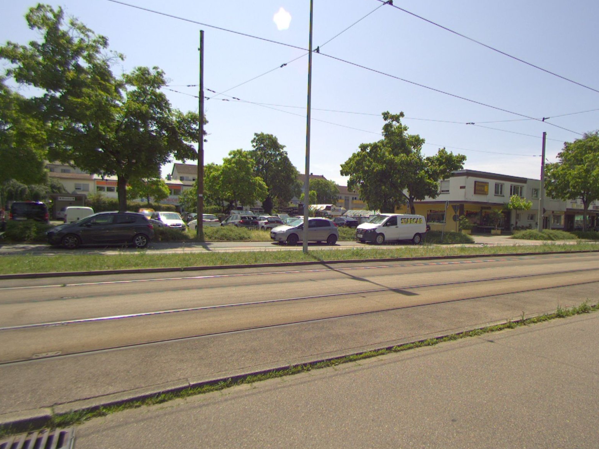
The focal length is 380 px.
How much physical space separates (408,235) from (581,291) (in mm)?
16883

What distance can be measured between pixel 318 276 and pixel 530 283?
5.17m

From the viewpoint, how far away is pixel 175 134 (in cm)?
2035

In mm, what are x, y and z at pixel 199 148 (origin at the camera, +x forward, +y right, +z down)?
(21100, -5390, -3962)

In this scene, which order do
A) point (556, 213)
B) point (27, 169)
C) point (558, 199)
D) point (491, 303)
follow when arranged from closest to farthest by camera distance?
1. point (491, 303)
2. point (27, 169)
3. point (558, 199)
4. point (556, 213)

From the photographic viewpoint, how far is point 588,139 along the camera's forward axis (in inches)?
1621

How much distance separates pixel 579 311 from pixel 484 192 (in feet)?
134

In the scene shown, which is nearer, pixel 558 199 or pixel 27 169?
pixel 27 169

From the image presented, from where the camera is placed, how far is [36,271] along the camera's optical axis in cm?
859

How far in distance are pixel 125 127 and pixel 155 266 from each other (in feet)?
34.5

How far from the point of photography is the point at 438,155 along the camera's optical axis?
30419 mm

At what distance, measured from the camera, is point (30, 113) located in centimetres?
1637

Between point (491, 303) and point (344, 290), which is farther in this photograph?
point (344, 290)

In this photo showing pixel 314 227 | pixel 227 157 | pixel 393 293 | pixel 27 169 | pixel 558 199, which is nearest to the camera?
pixel 393 293

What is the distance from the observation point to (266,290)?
740 cm

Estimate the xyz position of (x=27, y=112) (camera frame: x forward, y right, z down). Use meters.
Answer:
(16.08, -10.87, -4.31)

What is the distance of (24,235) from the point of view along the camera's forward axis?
1720cm

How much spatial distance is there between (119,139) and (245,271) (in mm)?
11694

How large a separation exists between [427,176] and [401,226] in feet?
24.8

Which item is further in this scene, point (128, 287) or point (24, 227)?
point (24, 227)

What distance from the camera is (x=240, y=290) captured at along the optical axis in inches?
292

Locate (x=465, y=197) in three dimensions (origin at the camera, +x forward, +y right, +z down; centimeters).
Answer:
(4160, 1880, -299)

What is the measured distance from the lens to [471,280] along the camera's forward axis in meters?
9.21
